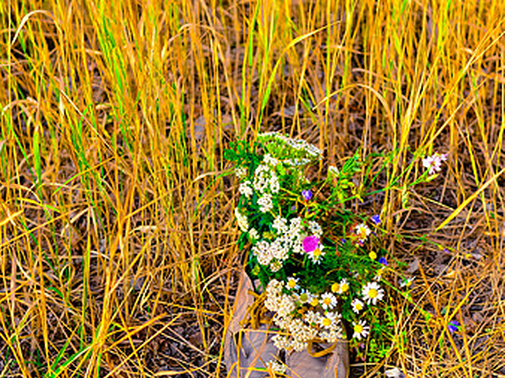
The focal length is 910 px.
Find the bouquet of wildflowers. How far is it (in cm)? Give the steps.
Position in the image: (307, 241)
Opposite edges: (268, 133), (339, 338)
Size in pixels = sqrt((339 - 268)^2 + (338 - 133)^2) = 217 px
True size: about 34.0 cm
Depth = focal length * true size / size in pixels = 910 * 34.0 / 217 = 142.6 cm
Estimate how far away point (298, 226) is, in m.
1.37
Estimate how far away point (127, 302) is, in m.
1.53
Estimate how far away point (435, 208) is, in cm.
164.9
